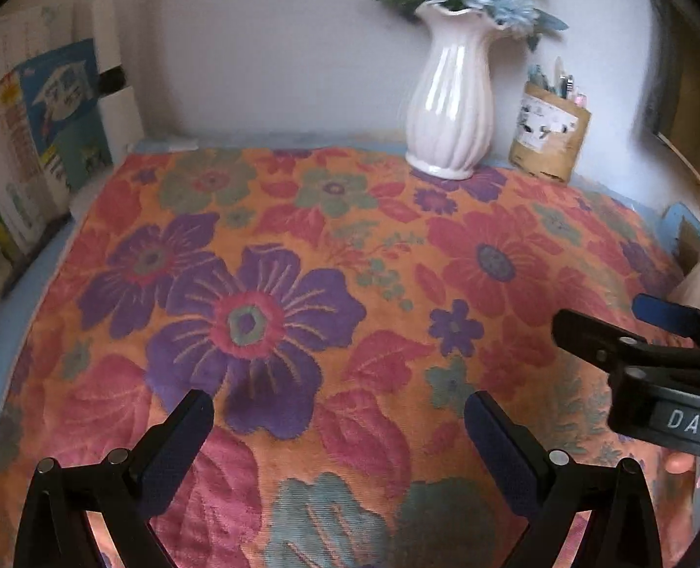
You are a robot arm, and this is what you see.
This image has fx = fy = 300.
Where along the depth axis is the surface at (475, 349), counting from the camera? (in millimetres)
Approx. 143mm.
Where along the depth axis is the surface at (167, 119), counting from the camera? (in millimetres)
Approx. 301mm.
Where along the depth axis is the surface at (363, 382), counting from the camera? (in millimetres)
Approx. 128mm.
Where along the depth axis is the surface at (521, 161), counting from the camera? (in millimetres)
Approx. 325mm.
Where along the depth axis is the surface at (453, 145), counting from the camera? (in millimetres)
Approx. 239mm.
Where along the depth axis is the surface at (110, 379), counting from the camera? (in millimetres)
Approx. 111mm.
